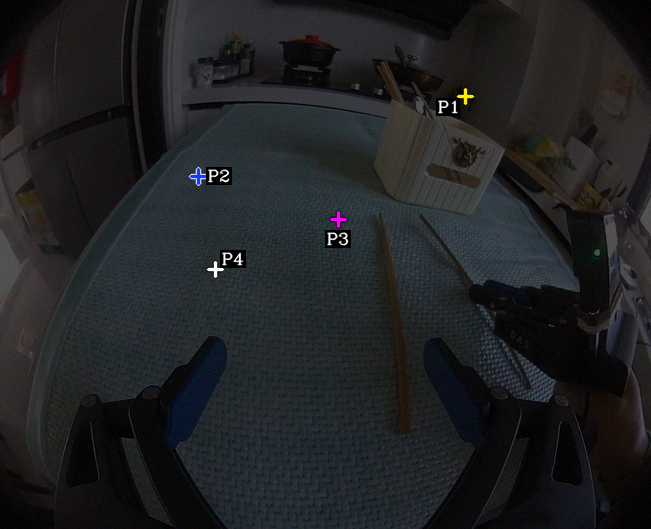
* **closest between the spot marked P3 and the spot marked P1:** spot marked P3
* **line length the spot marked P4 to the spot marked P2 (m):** 0.186
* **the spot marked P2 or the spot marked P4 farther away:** spot marked P2
